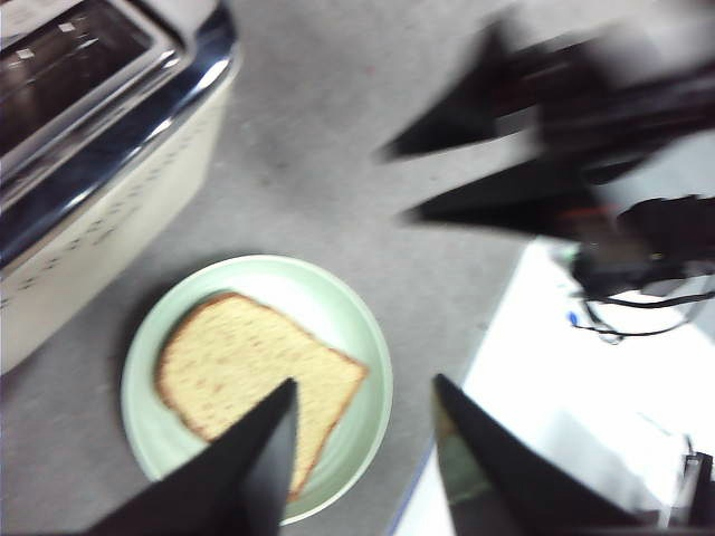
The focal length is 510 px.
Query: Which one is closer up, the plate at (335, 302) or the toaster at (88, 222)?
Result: The toaster
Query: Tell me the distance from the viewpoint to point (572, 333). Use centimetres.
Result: 55 centimetres
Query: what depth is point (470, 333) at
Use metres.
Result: 0.50 metres
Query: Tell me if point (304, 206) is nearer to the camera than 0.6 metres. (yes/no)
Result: Yes
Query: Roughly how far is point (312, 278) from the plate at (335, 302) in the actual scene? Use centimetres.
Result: 3 centimetres
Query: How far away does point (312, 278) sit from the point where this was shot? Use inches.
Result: 18 inches
